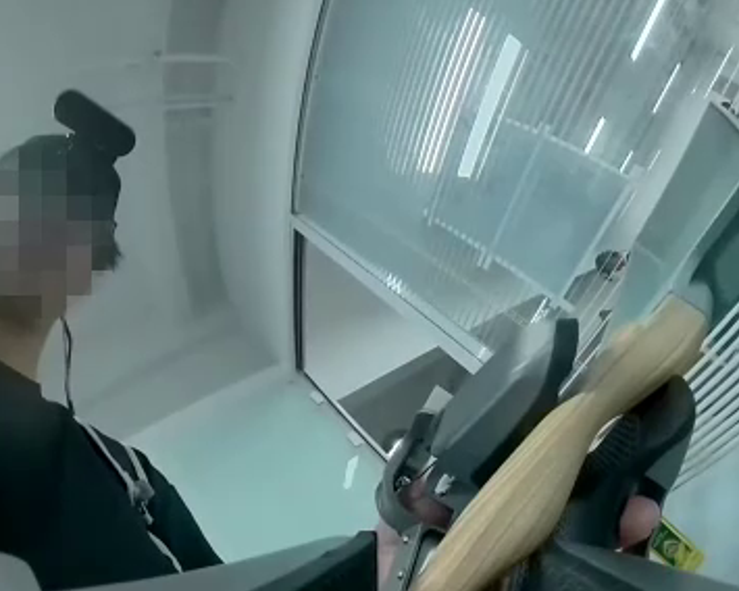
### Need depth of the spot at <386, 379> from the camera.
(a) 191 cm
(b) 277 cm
(a)

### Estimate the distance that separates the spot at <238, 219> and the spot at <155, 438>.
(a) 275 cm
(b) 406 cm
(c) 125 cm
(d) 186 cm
(c)

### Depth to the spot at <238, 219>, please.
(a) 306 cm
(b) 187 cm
(b)

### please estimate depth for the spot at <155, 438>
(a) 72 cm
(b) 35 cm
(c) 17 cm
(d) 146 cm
(d)

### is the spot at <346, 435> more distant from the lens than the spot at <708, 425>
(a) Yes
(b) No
(a)

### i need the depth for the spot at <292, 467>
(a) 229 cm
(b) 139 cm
(b)

